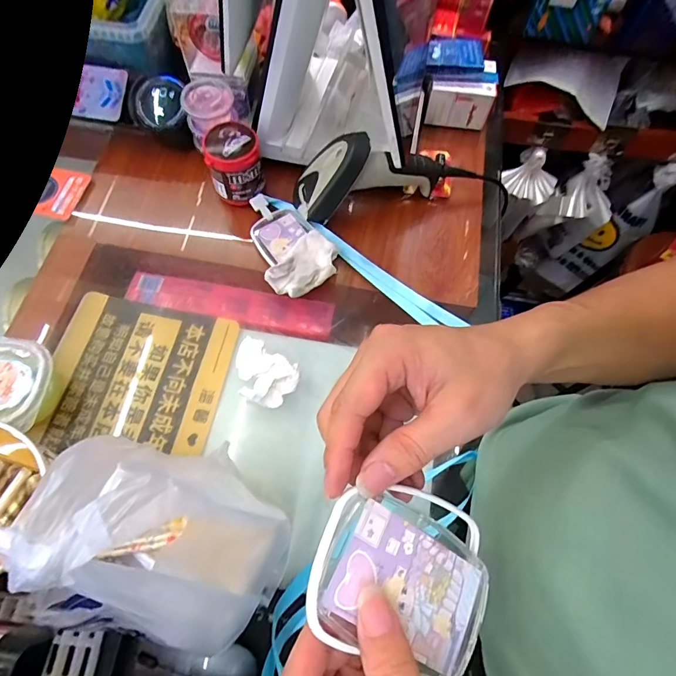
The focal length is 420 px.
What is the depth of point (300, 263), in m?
0.478
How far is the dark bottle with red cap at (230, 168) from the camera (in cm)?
51.9
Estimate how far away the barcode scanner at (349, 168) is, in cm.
51.3
